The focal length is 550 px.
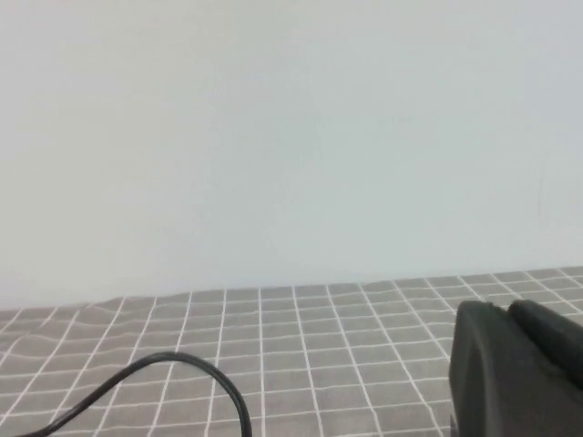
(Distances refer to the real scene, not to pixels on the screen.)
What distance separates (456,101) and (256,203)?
29.9cm

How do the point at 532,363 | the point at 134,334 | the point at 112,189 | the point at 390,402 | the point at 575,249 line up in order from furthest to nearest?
the point at 575,249 > the point at 112,189 > the point at 134,334 > the point at 390,402 > the point at 532,363

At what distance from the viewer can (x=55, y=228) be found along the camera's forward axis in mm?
750

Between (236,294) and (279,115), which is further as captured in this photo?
(236,294)

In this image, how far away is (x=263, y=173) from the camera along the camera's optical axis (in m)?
0.74

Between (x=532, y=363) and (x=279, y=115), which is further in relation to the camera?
(x=279, y=115)

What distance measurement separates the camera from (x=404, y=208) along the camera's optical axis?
772 millimetres

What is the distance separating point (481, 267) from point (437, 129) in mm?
213

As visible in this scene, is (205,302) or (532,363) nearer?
(532,363)

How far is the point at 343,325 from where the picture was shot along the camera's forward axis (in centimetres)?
66.4

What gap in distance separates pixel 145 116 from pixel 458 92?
0.41 meters

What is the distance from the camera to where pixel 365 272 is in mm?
797

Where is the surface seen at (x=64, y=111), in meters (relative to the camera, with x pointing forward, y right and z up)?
(0.705, -0.280, 0.145)

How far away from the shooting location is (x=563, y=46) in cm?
72.2

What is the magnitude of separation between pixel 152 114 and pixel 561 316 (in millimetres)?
550

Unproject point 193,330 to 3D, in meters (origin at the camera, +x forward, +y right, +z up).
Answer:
(0.678, -0.113, -0.130)

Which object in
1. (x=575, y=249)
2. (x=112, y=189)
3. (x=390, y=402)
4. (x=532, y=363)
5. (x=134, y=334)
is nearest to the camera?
(x=532, y=363)

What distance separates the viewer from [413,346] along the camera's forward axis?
602 millimetres

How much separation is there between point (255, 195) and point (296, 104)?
5.26 inches

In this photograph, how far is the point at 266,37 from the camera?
0.69 m

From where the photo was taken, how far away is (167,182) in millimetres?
740

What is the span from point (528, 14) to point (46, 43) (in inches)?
23.71

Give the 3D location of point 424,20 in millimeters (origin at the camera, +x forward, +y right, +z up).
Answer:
(699, 174, 258)
